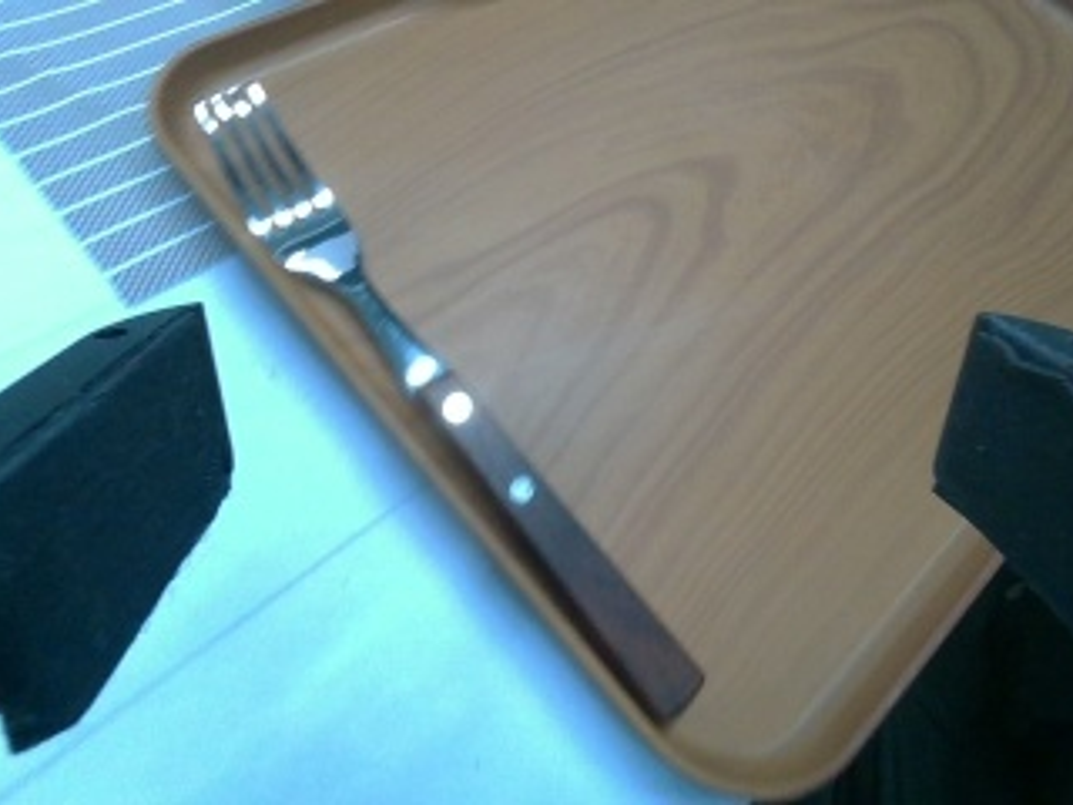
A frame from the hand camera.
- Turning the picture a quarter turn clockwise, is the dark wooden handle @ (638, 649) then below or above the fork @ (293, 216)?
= below
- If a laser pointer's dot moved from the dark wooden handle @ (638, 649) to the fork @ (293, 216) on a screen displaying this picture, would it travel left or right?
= left
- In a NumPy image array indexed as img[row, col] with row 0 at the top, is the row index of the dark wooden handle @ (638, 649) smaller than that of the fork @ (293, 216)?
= no
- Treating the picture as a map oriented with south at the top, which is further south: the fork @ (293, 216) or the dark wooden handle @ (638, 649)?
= the fork
